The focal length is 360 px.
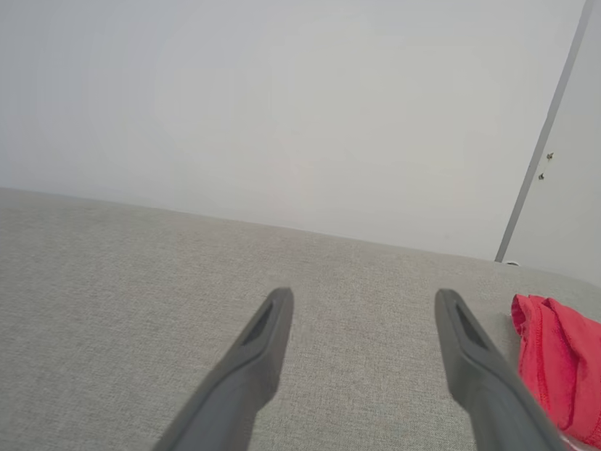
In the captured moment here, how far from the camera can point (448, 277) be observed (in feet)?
1.27

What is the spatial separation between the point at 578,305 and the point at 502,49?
15.08 inches

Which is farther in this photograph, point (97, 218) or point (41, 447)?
point (97, 218)

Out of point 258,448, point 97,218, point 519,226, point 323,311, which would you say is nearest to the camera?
point 258,448

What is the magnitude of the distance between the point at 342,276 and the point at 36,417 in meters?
0.25

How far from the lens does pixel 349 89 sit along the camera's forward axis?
0.57 meters

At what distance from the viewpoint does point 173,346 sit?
27.4 cm

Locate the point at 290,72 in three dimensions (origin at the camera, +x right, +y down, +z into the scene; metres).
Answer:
(-0.015, -0.241, 0.586)

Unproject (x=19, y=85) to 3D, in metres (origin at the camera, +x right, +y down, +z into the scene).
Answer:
(-0.484, -0.243, 0.694)

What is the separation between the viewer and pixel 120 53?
2.079ft

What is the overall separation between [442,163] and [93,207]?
0.52 metres

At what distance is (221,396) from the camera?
76 millimetres

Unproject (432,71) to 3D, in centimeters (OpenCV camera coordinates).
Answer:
(20.2, -23.8, 53.7)

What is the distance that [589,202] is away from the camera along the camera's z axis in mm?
610

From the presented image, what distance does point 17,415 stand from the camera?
229mm

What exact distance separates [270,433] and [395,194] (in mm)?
482

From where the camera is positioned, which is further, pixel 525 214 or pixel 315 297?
pixel 525 214

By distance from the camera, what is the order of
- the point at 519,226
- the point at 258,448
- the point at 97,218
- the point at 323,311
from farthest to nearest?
the point at 519,226 → the point at 97,218 → the point at 323,311 → the point at 258,448

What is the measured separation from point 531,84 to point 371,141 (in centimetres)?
26.4

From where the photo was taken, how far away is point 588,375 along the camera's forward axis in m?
0.21

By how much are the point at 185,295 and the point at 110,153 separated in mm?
489

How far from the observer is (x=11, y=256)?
0.39m

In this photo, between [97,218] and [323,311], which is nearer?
[323,311]
